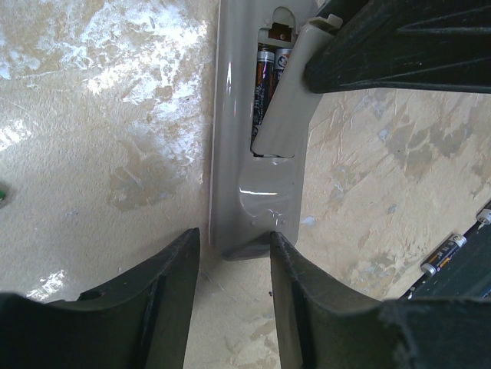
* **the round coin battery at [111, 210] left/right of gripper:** not in view
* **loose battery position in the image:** [443, 255]
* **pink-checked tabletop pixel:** pink-checked tabletop not visible
